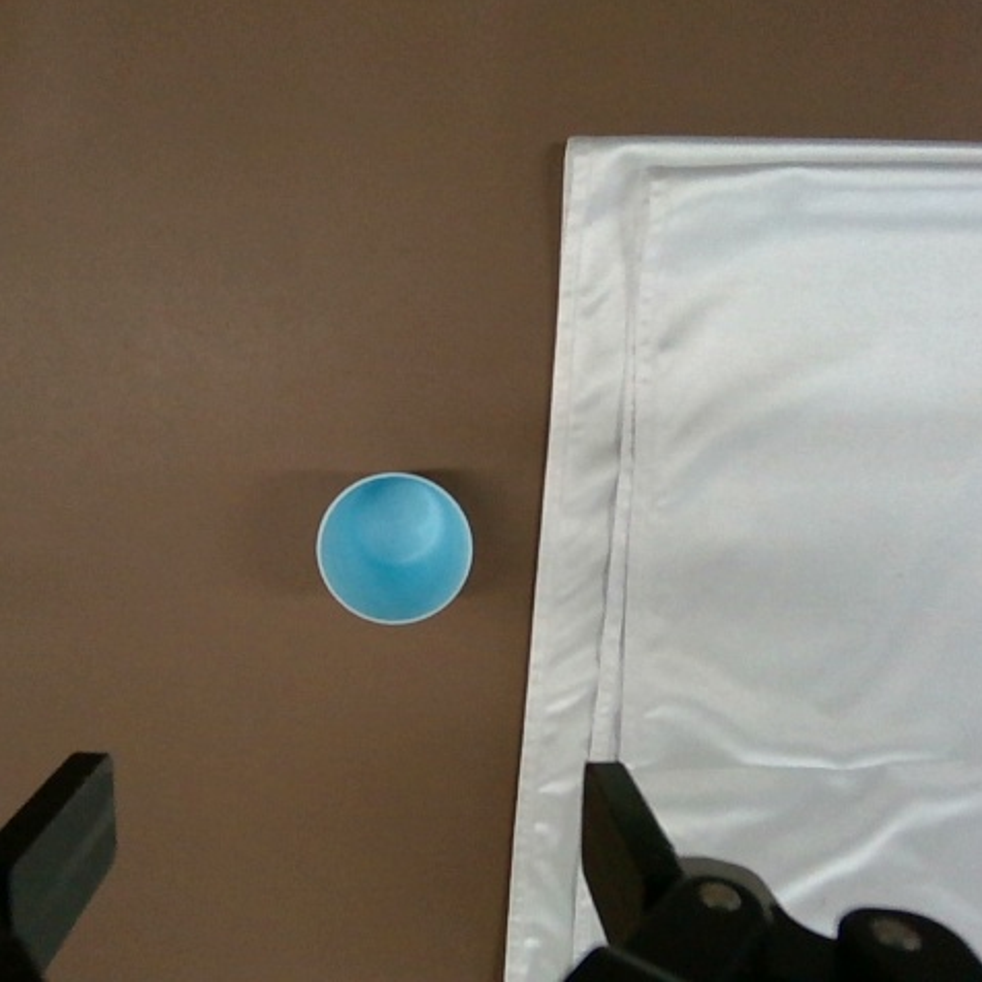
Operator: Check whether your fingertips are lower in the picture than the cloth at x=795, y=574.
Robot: Yes
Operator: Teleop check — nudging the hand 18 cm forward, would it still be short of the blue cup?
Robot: Yes
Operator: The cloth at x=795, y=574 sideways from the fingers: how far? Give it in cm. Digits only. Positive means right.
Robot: 24.6
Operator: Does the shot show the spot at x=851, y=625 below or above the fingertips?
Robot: Above
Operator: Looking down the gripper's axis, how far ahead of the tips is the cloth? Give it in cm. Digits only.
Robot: 31.2
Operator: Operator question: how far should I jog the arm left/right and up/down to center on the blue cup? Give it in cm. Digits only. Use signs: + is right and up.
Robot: 0.8, 1.0
